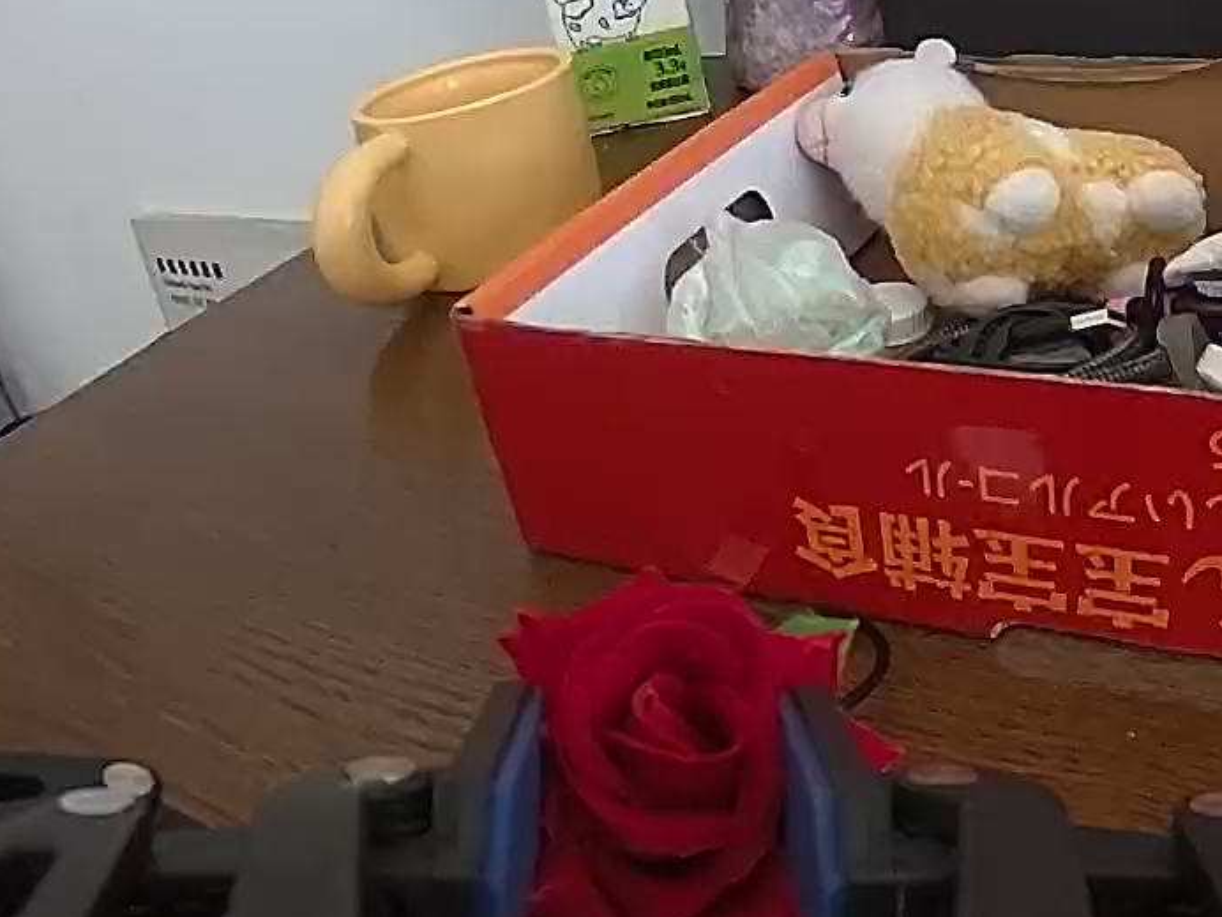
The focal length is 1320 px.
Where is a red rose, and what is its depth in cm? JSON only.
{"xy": [663, 873], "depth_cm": 12.7}
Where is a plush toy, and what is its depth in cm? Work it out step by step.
Pixel: (996, 211)
Opposite edges: (938, 304), (1026, 117)
Apparent size = √((1026 − 938)² + (304 − 117)²) = 207 px
Real size ≈ 6.2 cm
Depth = focal length × real size ÷ apparent size = 1320 × 6.2 ÷ 207 = 39.5 cm
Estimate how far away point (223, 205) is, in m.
1.247
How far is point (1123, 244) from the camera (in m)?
0.380
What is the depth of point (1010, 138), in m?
0.368
